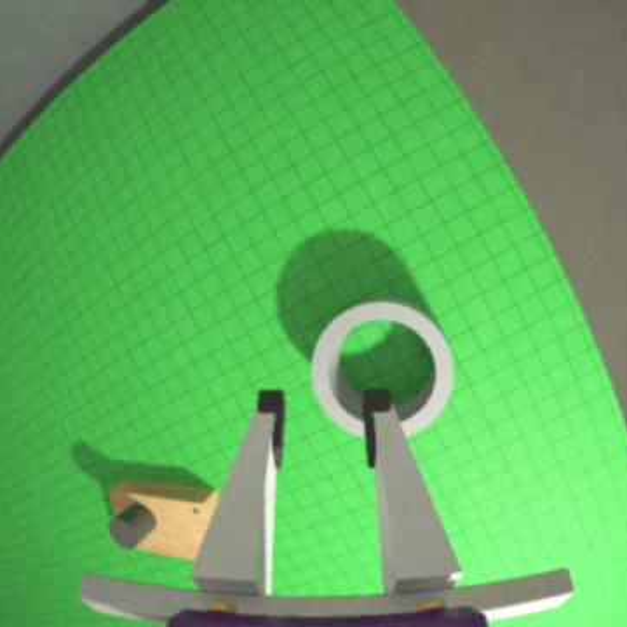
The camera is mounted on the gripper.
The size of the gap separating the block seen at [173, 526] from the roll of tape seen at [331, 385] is 0.16 m.
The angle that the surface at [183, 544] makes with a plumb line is 90 degrees.
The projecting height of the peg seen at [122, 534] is 0.04 m.
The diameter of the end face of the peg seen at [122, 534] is 0.03 m.
